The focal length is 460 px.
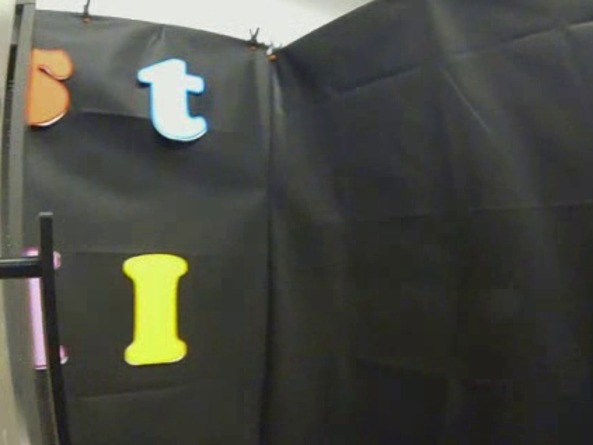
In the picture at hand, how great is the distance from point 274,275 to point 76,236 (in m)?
0.557

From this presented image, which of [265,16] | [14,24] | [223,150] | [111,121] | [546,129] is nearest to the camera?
[14,24]

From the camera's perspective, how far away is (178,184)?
112.3cm

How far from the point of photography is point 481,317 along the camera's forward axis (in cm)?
80.2

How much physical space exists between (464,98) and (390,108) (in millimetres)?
202

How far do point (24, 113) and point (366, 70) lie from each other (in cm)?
89.4

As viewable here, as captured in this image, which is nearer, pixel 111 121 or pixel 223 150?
pixel 111 121

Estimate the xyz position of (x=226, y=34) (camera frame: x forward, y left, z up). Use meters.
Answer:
(1.353, 0.192, 0.704)

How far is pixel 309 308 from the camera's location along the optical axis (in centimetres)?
114.2

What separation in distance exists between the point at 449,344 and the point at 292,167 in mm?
693

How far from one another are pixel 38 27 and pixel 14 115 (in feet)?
2.578

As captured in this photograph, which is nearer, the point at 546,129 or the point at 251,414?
the point at 546,129

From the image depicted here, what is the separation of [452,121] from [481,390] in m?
0.607

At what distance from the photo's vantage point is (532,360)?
2.310ft

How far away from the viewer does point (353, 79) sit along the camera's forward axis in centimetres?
113.4

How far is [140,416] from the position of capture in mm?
955

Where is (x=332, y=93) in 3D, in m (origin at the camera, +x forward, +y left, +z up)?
(1.188, -0.113, 0.397)

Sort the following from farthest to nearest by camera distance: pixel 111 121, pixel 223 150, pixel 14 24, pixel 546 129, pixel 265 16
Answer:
pixel 265 16 → pixel 223 150 → pixel 111 121 → pixel 546 129 → pixel 14 24

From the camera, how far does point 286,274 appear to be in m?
1.219

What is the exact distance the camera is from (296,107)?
1.292m

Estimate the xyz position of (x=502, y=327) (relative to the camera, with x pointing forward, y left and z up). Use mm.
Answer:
(765, -398, -205)

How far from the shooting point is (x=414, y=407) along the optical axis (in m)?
0.861

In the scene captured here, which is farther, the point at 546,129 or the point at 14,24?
the point at 546,129
